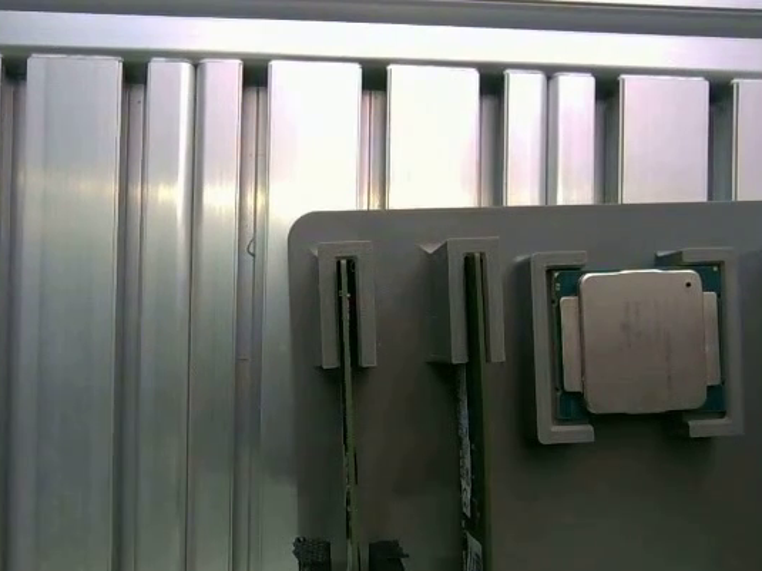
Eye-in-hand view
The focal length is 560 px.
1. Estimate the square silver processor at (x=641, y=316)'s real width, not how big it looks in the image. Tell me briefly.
The square silver processor at (x=641, y=316) is approximately 1.5 inches in width.
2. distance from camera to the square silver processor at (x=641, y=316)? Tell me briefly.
Looking through the camera, the square silver processor at (x=641, y=316) is about 6.6 inches away.
